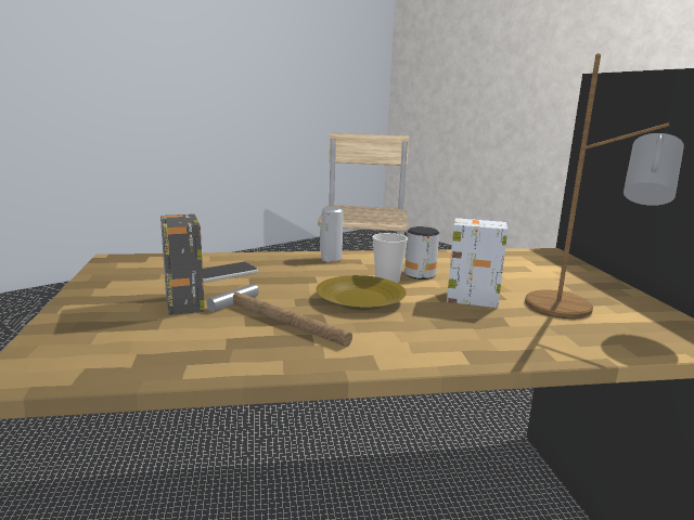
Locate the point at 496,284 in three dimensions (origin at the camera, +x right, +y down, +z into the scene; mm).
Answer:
(298, 49, 1075)

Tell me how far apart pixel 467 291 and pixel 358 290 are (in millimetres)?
228

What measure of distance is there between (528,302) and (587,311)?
11.0 cm

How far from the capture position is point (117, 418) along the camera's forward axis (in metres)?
1.774

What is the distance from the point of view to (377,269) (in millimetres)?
1203

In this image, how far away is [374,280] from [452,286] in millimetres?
174

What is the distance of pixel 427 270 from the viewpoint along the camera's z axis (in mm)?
1233

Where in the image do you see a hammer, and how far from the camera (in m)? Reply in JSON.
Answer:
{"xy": [278, 313], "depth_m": 0.974}

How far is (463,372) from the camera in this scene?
2.721ft

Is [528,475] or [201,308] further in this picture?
[528,475]

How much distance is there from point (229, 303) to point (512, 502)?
98.8cm

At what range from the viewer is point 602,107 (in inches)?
52.84

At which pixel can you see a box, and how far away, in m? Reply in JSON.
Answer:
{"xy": [182, 263], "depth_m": 0.979}

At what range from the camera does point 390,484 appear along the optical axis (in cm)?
151.6

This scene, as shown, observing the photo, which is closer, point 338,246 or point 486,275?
point 486,275

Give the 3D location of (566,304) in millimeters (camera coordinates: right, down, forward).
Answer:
(441, 90, 1080)

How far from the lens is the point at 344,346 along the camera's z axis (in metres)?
0.893

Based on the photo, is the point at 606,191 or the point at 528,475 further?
the point at 528,475

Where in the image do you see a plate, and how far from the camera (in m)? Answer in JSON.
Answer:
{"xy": [361, 291], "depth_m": 1.140}

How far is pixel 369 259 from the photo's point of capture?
138.0cm

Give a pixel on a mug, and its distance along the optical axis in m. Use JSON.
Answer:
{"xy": [654, 169], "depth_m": 0.938}
